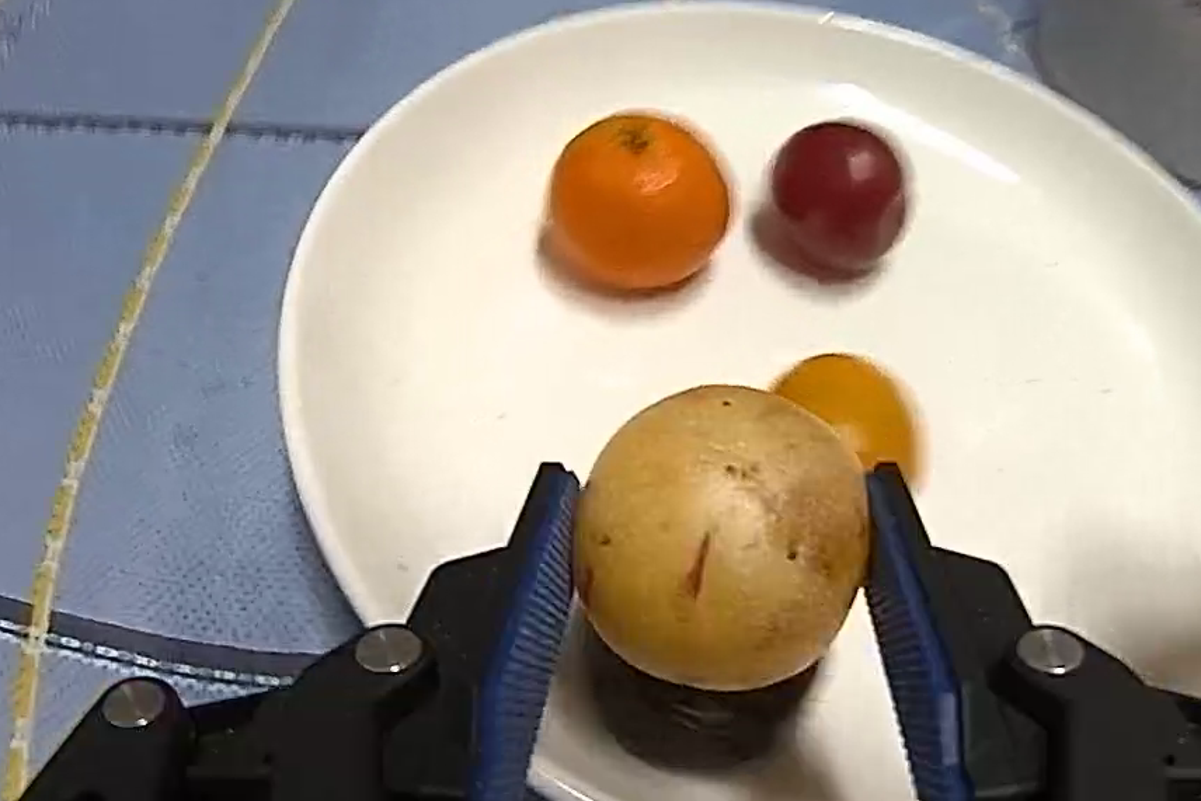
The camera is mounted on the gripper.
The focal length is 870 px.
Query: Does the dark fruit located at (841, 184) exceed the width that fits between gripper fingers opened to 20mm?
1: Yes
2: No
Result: 1
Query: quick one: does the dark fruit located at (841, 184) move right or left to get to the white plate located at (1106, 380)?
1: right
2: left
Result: 1
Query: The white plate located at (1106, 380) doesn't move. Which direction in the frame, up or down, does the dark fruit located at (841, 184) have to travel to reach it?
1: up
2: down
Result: 2
